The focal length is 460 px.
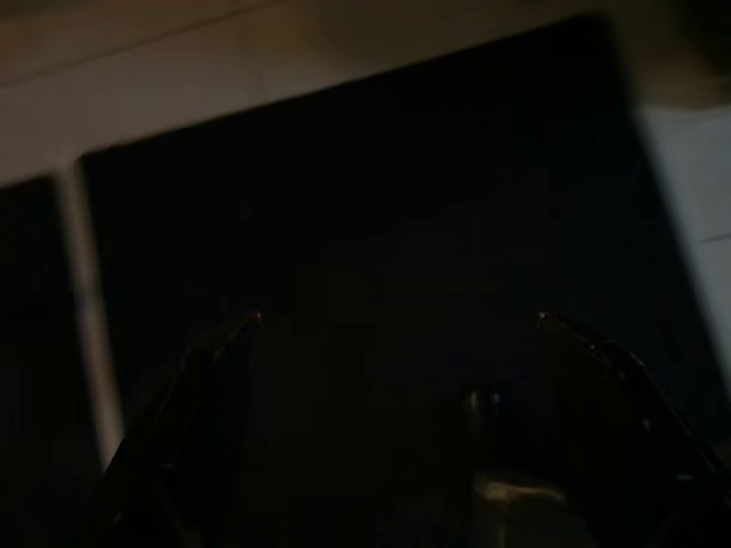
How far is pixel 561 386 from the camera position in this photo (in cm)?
9.5

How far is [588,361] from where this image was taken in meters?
0.087
